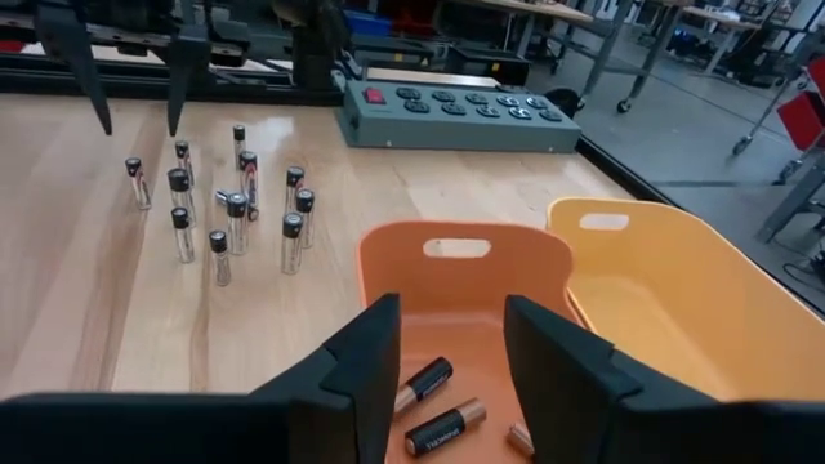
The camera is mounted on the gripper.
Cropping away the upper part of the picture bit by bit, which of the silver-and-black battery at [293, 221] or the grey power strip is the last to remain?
the silver-and-black battery
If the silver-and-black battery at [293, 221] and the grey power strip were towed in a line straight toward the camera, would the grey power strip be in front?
no
